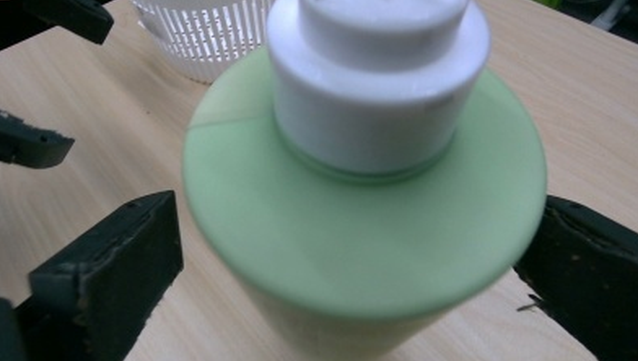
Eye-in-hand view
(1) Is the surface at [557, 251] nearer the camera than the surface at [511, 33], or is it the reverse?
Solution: The surface at [557, 251]
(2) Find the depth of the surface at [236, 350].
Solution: 219 millimetres
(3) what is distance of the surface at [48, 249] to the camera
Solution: 256 millimetres
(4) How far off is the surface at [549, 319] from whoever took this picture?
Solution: 227 millimetres
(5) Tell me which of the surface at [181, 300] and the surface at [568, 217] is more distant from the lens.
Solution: The surface at [181, 300]
